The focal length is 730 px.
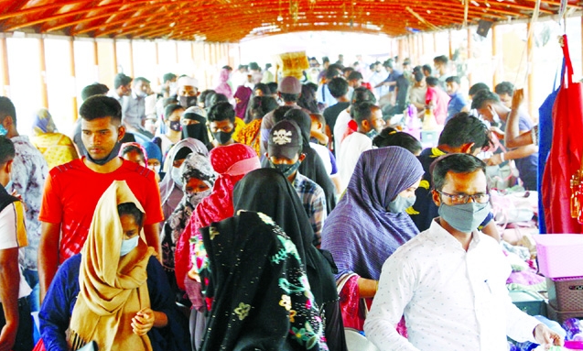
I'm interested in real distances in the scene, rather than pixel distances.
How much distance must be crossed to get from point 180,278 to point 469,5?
12.4 meters

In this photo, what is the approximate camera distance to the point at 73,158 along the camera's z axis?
5626 millimetres

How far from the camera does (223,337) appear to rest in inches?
87.4

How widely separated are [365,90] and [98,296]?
17.4 feet

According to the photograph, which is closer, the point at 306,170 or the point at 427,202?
the point at 427,202

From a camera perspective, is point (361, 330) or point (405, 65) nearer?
point (361, 330)

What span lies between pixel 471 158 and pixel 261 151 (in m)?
3.46

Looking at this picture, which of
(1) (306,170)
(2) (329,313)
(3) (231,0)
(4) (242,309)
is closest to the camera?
(4) (242,309)

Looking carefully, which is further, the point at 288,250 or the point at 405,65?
the point at 405,65

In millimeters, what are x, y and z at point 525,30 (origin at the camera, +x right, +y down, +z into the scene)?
(4614, -2849, 14487)

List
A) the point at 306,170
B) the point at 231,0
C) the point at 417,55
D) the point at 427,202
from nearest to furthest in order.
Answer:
the point at 427,202, the point at 306,170, the point at 231,0, the point at 417,55

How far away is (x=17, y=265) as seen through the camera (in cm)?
361

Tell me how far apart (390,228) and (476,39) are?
1519 centimetres

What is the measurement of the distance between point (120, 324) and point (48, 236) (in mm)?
762

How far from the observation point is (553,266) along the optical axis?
396 cm

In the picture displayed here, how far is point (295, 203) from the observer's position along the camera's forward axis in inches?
117

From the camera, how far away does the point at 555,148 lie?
12.8 feet

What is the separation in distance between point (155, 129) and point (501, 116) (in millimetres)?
5348

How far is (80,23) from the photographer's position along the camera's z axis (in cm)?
1414

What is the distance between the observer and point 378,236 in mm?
3269

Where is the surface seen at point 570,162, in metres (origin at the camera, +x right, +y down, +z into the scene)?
(1.46, -0.07, 3.87)

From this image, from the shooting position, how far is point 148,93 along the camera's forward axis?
11.0 m

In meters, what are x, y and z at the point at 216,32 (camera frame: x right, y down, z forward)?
(-2.66, -5.07, 25.98)
